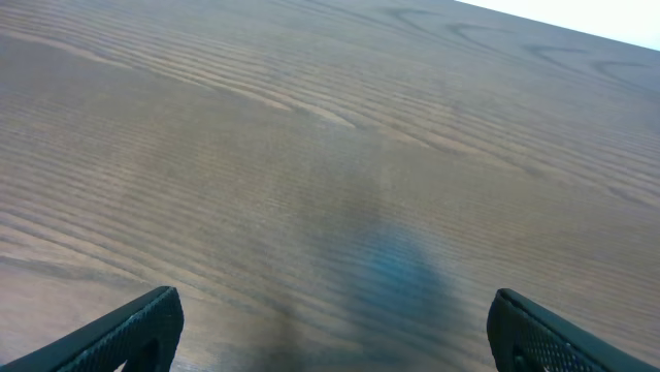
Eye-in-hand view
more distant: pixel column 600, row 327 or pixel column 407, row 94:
Pixel column 407, row 94.
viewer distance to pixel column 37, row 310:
185 mm.
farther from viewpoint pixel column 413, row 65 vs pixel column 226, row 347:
Pixel column 413, row 65.
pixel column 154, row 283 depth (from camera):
202 mm.
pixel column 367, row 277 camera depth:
223 mm.
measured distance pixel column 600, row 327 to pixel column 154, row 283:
292 mm.
